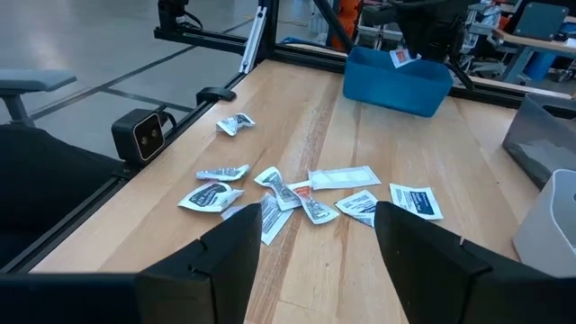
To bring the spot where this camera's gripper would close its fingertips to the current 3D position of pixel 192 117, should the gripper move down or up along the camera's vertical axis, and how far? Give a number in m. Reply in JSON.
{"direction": "up", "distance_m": 0.085}

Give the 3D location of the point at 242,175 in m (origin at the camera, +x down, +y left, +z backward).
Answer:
(0.015, 0.053, -0.327)

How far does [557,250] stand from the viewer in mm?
233

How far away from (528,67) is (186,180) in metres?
4.227

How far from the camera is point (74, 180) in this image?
52.2 centimetres

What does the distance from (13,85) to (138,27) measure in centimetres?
338.2

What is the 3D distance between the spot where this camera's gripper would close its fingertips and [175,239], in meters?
0.191

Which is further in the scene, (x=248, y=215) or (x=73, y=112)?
(x=73, y=112)

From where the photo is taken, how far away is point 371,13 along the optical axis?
1.469 ft

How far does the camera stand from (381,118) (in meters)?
0.495

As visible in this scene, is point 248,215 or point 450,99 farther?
point 450,99

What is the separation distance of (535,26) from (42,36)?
410.4cm

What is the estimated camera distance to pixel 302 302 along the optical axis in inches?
8.81

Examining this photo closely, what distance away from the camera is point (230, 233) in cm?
7.7

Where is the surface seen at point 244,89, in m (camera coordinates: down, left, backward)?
(-0.132, 0.083, -0.526)

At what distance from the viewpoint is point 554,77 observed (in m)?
3.280

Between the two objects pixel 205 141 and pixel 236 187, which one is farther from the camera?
pixel 205 141

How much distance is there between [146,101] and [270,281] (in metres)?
2.188

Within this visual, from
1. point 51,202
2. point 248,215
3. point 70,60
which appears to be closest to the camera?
point 248,215

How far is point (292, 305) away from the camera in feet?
0.725

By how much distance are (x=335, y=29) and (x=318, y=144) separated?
323 mm

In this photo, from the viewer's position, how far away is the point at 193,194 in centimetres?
29.4

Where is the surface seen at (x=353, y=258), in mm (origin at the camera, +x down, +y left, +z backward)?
(86, -57, -262)

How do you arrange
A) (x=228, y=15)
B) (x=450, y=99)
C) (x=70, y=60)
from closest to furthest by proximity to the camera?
(x=450, y=99), (x=70, y=60), (x=228, y=15)

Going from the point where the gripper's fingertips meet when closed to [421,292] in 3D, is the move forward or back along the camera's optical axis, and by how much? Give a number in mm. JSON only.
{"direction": "back", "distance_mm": 34}

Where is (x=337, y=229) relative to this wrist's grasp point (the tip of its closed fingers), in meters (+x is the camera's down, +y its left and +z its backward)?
(0.047, -0.037, -0.179)

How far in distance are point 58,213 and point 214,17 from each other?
3.639m
